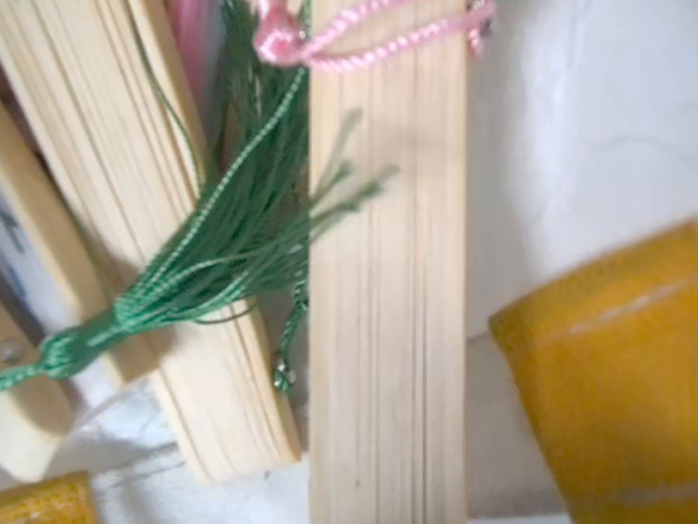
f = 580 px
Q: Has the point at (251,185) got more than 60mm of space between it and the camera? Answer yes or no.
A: yes
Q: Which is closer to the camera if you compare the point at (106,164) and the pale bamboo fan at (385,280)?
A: the pale bamboo fan at (385,280)
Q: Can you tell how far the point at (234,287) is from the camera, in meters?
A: about 0.111m
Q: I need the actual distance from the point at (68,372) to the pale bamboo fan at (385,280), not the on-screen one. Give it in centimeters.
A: about 6.1cm
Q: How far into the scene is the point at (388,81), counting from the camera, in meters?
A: about 0.087m
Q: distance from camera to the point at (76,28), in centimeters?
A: about 10.5cm
